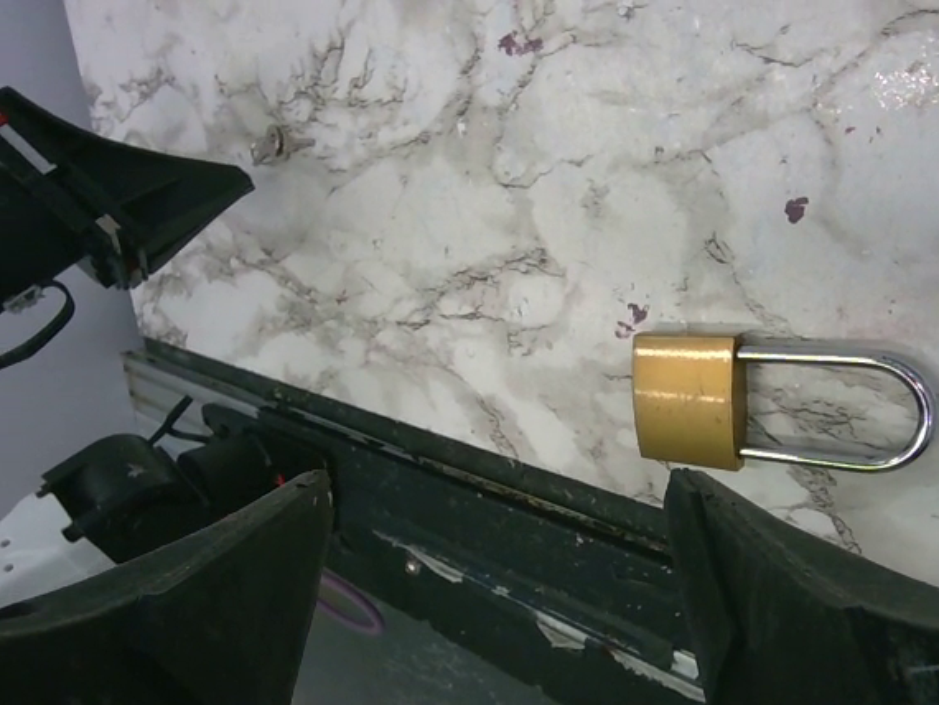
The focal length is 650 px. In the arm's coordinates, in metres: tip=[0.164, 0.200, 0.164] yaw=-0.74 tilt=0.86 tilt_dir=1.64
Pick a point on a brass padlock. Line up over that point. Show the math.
Brass padlock: at (689, 378)
Going straight down, the gripper lands at: (747, 359)
Gap right in the image ≈ -0.021 m
Gap up in the image ≈ -0.010 m
Image right, in the arm's axes = (cos(yaw), sin(yaw)) = (cos(-0.74), sin(-0.74)) = (0.738, -0.674)
Image up, in the arm's axes = (-sin(yaw), cos(yaw)) = (0.674, 0.738)
Move = gap right · image right + gap up · image up = -0.021 · (0.738, -0.674) + (-0.010) · (0.674, 0.738) = (-0.022, 0.007) m
Target = tip + move = (0.164, 0.200) + (-0.022, 0.007) = (0.142, 0.207) m
Length of the move = √((-0.022)² + 0.007²) = 0.023 m
Already lined up (within 0.02 m)? 0.023 ≥ 0.02, so no
